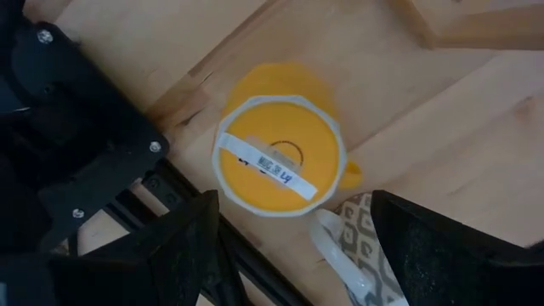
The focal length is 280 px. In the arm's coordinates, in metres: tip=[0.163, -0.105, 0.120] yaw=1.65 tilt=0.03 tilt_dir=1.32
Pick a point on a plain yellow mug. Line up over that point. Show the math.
Plain yellow mug: pixel (276, 153)
Where the gripper would land: (291, 165)
Gap right in the picture: about -0.008 m
Gap up in the picture: about 0.007 m
Picture right, in the arm's axes = (cos(yaw), sin(yaw)) = (cos(1.65), sin(1.65)) = (-0.079, 0.997)
Picture up, in the arm's axes = (-sin(yaw), cos(yaw)) = (-0.997, -0.079)
Move = gap right * picture right + gap up * picture up = -0.008 * (-0.079, 0.997) + 0.007 * (-0.997, -0.079) = (-0.006, -0.009) m
Target = tip + move = (0.163, -0.105) + (-0.006, -0.009) = (0.157, -0.114) m
Distance to move = sqrt((-0.006)^2 + (-0.009)^2) = 0.011 m
Lined up before moving (within 0.02 m)? 0.011 < 0.02, so yes
